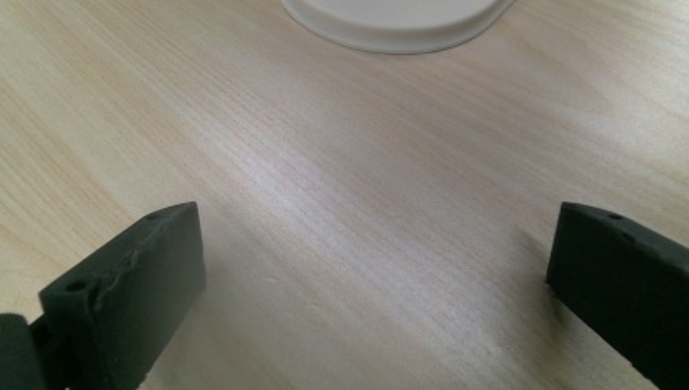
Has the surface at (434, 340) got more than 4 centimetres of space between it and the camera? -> yes
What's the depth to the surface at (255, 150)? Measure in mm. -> 114
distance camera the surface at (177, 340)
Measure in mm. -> 87
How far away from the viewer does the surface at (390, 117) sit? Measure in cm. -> 12.0
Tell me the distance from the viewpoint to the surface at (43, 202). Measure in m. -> 0.104
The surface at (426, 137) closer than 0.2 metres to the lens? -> yes
